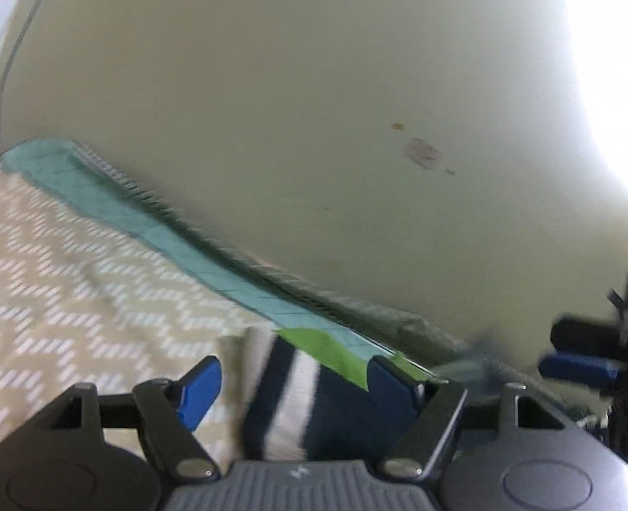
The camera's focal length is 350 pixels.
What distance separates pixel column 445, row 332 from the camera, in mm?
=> Pixel column 445, row 332 is at a depth of 445 millimetres.
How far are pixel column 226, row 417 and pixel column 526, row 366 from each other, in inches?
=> The vector from pixel column 226, row 417 to pixel column 526, row 366 has a length of 19.4 inches.
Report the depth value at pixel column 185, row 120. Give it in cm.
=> Pixel column 185, row 120 is at a depth of 34.8 centimetres.
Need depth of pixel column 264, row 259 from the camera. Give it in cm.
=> From the lens, pixel column 264, row 259 is about 40.9 centimetres away.
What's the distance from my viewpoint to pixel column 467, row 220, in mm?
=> Pixel column 467, row 220 has a depth from the camera of 392 millimetres.
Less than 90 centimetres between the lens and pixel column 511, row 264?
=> Yes
